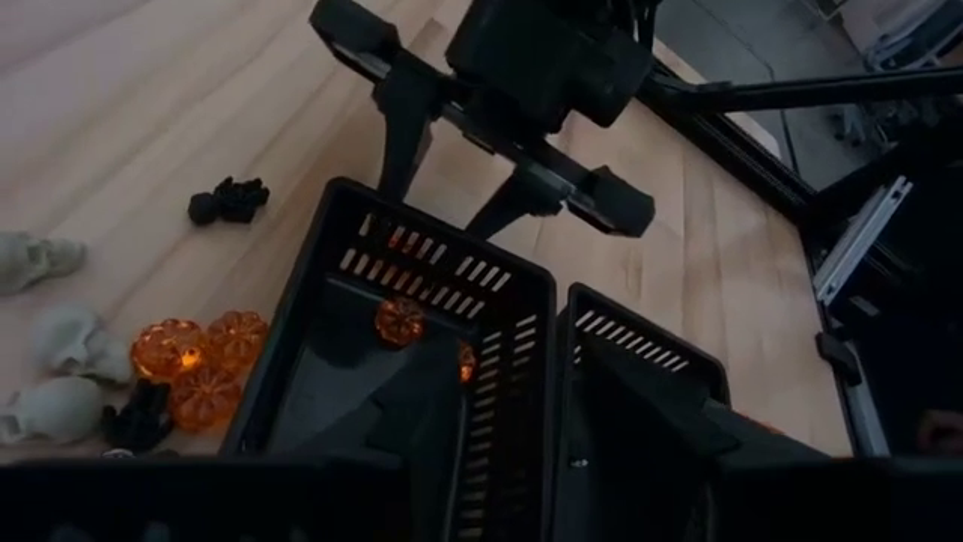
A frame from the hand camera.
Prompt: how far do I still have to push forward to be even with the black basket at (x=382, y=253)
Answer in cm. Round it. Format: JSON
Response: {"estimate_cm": 12}

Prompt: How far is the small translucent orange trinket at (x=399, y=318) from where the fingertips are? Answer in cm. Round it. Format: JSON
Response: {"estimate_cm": 14}

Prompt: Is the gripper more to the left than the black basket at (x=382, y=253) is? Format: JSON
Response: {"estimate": false}

